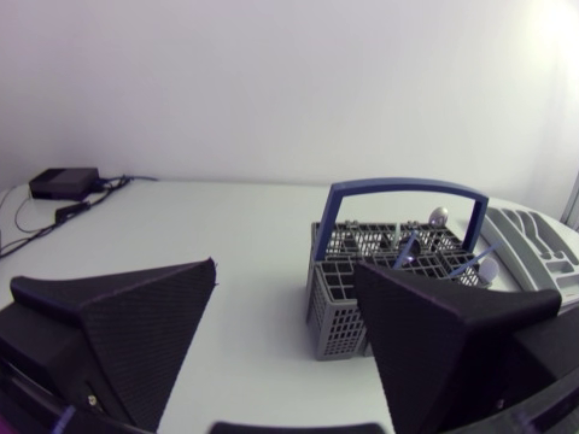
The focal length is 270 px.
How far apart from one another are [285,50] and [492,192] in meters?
0.876

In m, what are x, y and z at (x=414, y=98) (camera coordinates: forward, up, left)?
(0.641, 0.321, -0.342)

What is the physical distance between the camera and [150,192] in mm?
670

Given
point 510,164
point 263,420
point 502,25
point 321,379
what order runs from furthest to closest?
point 510,164
point 502,25
point 321,379
point 263,420

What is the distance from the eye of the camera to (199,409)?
0.241 m

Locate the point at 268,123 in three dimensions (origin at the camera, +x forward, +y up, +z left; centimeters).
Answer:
(67.3, 23.9, 5.5)

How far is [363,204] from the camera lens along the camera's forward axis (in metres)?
0.689

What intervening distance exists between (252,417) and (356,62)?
0.732 metres

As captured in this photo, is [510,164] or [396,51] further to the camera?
[510,164]

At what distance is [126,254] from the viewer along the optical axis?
0.450 metres

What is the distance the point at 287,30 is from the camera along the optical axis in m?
0.543

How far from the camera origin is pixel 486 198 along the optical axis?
0.283m

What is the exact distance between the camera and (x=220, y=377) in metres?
0.282

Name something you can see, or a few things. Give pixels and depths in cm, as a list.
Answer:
- basket [338,306]: 25.6 cm

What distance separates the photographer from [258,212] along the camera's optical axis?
0.622m

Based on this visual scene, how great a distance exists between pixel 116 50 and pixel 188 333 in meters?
0.781

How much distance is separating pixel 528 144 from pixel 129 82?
1.357 metres

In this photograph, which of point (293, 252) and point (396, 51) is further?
point (396, 51)
